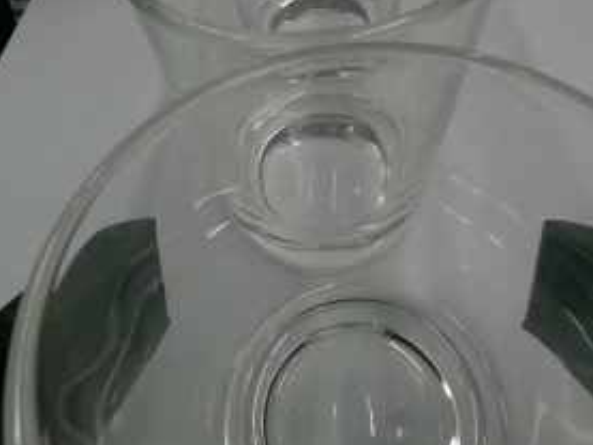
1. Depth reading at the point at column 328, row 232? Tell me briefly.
I'd say 134 mm.
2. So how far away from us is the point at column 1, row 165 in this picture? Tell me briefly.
It's about 179 mm away.
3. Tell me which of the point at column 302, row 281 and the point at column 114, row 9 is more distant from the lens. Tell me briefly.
The point at column 114, row 9 is the farther one.
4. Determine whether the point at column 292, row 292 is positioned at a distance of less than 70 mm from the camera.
No
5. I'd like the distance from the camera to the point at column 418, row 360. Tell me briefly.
I'd say 125 mm.
